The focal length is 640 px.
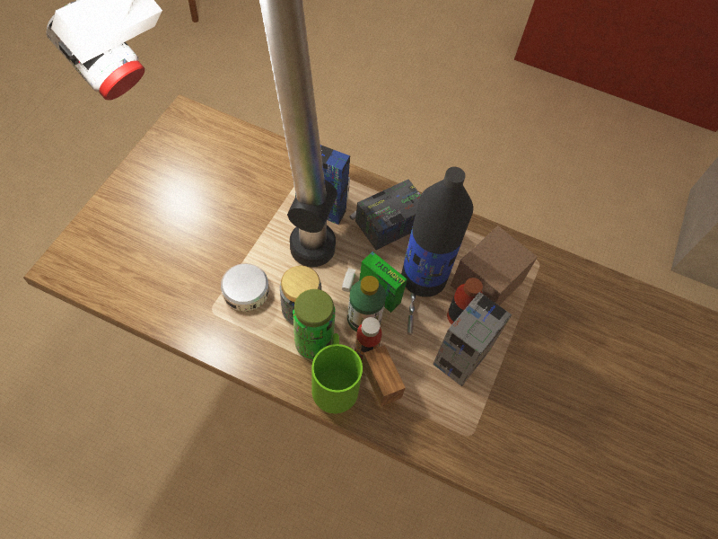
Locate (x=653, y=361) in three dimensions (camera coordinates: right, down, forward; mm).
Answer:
(536, 167, 1172)

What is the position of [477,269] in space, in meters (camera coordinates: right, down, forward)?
(0.208, 0.001, 1.133)

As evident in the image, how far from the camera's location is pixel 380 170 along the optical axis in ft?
7.76

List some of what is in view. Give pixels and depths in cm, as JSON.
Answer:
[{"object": "bottle", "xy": [368, 336], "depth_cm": 106.5}, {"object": "box", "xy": [470, 338], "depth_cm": 100.7}, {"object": "mug", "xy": [336, 375], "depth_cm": 111.6}]

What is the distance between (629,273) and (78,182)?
1.94 m

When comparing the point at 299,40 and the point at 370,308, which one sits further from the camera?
the point at 370,308

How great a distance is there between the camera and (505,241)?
3.830 ft

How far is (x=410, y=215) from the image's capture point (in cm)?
121.9

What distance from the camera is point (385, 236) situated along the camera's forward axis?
1227mm

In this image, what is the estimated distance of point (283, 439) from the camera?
1853 mm

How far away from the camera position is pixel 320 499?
1.78 m

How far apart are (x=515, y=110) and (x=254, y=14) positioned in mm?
1174

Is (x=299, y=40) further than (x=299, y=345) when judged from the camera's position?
No

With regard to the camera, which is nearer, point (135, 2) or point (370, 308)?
point (135, 2)

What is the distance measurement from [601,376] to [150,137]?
1012mm

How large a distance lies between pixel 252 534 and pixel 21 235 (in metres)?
1.24

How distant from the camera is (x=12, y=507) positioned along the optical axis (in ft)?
5.64

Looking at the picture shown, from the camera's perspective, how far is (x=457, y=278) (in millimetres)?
1187
